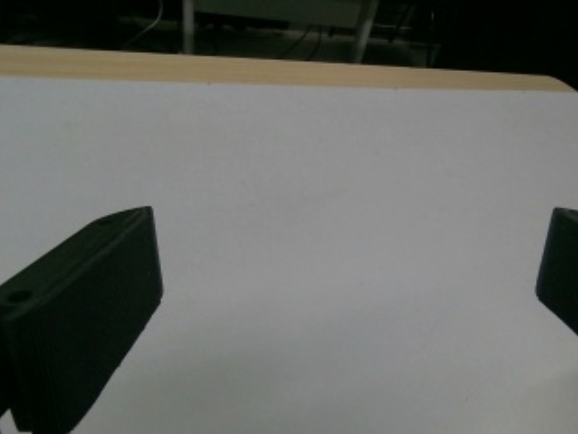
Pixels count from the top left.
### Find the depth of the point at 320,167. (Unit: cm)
29.7

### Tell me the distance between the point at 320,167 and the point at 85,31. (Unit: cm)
148.9

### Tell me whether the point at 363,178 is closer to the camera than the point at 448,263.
Nope.

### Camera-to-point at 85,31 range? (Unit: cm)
143.7

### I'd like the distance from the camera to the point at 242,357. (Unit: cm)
18.4

